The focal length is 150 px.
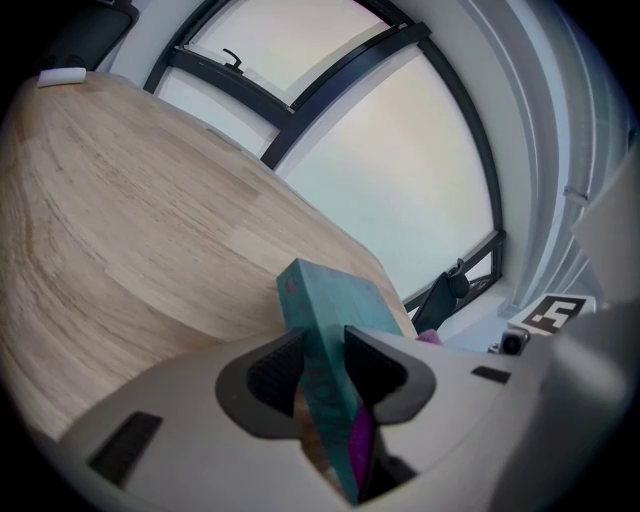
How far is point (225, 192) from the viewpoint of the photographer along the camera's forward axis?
175mm

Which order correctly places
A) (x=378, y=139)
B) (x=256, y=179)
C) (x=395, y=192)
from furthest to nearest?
(x=395, y=192) > (x=378, y=139) > (x=256, y=179)

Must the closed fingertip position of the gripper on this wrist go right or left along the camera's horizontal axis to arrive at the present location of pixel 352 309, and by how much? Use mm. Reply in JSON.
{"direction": "right", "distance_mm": 22}

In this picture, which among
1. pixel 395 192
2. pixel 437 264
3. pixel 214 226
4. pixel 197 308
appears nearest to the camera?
pixel 197 308

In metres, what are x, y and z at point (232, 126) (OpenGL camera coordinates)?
(-0.411, 0.605, -0.513)

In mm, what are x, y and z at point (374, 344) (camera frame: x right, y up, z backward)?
(29, -47, -72)

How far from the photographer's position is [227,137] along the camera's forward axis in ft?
1.025

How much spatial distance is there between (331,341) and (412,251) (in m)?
1.158

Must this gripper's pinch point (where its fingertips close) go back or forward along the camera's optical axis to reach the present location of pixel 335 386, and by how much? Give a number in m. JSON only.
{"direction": "back", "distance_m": 0.027}

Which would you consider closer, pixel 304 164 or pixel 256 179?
pixel 256 179

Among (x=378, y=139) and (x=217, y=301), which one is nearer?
(x=217, y=301)

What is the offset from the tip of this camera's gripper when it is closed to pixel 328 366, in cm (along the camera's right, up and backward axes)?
(-0.3, -2.5, 1.7)

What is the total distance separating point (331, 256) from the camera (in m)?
0.287

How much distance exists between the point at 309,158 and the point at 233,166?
1.792 ft

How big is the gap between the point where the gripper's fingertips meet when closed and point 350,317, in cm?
2.5

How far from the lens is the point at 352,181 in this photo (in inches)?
29.23

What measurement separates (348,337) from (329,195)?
2.602ft

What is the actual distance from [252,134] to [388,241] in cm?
99.6

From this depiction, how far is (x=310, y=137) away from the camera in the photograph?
0.610 m

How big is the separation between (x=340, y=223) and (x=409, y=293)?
1.053 metres

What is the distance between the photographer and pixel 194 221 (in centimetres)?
11.6

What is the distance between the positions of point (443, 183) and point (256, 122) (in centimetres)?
108.6

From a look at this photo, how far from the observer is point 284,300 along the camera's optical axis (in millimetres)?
130

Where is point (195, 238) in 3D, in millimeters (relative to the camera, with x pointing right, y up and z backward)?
(-108, 15, -108)

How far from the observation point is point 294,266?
5.36 inches

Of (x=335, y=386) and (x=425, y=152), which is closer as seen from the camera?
(x=335, y=386)

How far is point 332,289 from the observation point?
0.135m
